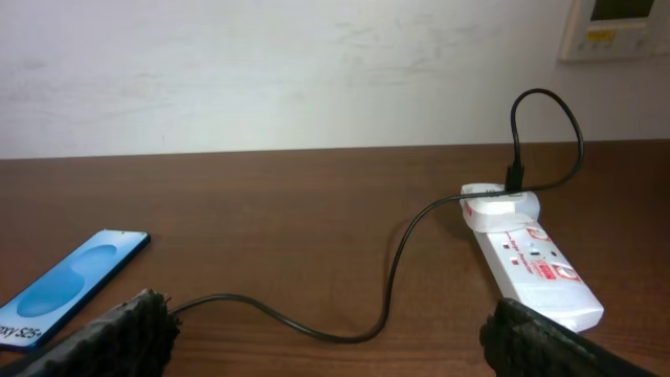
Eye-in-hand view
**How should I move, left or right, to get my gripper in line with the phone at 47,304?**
Left, I think.

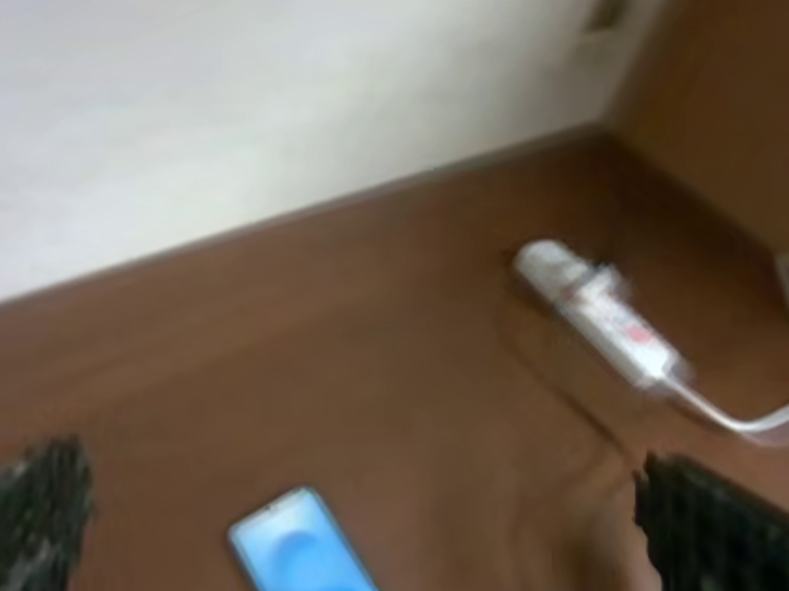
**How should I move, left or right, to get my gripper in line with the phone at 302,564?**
Left, I think.

